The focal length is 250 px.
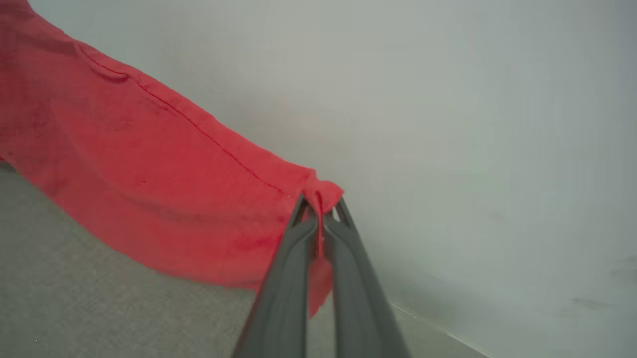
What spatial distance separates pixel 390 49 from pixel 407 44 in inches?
0.63

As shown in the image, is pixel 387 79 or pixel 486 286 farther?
pixel 486 286

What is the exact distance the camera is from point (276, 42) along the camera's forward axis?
277 millimetres

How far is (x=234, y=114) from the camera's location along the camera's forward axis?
370 mm

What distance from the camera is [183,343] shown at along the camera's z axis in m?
0.180

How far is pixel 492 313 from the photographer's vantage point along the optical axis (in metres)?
0.406

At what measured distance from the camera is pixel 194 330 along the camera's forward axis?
187 mm

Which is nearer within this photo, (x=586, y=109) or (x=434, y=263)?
(x=586, y=109)

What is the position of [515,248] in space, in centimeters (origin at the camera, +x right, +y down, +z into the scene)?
(26.6, 9.9, 31.7)

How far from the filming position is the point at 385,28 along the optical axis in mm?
227

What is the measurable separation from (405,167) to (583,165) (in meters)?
0.170

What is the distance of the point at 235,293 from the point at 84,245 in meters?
0.134

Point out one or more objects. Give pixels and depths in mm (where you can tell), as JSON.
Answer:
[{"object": "garment", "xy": [149, 169]}, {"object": "plain pale wall", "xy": [472, 125], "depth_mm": 248}]

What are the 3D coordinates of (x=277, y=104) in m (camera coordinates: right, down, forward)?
(-0.052, -0.095, 0.328)

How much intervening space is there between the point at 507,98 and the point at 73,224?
1.345 ft

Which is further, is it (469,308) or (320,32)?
(469,308)

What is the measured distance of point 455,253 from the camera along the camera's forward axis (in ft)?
1.190

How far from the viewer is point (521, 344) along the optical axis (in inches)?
16.67
